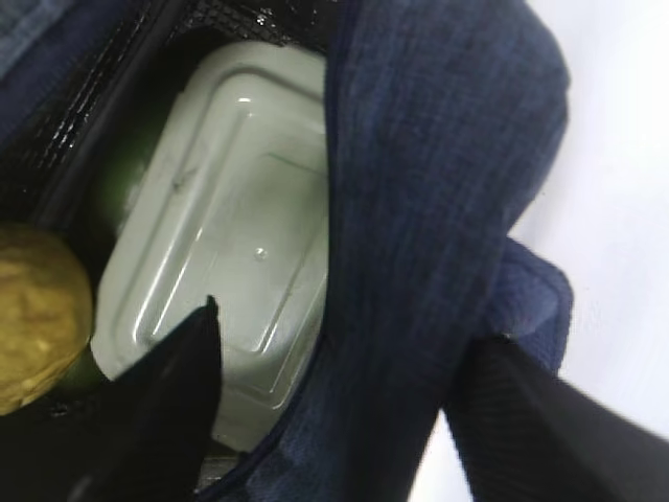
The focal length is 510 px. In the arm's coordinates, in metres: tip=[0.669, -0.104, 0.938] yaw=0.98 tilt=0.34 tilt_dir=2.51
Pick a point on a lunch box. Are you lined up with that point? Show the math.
Lunch box: pixel (231, 241)
Spot straight below the gripper: (326, 289)
Offset right in the image ≈ -0.033 m
Offset up in the image ≈ 0.017 m
Image right, in the arm's axes = (cos(yaw), sin(yaw)) = (cos(0.98), sin(0.98)) = (0.557, 0.830)
Image up, in the arm's axes = (-sin(yaw), cos(yaw)) = (-0.830, 0.557)
Move = offset right × image right + offset up × image up = -0.033 × (0.557, 0.830) + 0.017 × (-0.830, 0.557) = (-0.032, -0.018) m
New position = tip + move = (0.669, -0.104) + (-0.032, -0.018) = (0.637, -0.122) m
Distance to move = √((-0.032)² + (-0.018)²) = 0.037 m
Lined up (within 0.02 m)? 0.037 ≥ 0.02, so no
